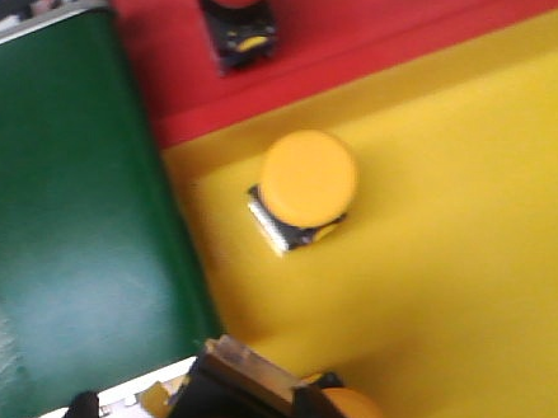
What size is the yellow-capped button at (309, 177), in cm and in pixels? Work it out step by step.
Real size ≈ 3.8 cm
Edge pixels: (298, 227), (320, 131)
Size in the image = sqrt((320 - 298)^2 + (227 - 131)^2) = 98 px
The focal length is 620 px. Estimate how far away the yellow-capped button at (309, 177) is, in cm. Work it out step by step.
Depth = focal length * real size / size in the image = 620 * 3.8 / 98 = 24.0 cm
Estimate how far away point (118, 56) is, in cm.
26.1
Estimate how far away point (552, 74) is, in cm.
32.1
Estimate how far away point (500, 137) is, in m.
0.319
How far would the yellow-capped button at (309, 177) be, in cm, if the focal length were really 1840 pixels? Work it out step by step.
Depth = focal length * real size / size in the image = 1840 * 3.8 / 98 = 71.3 cm
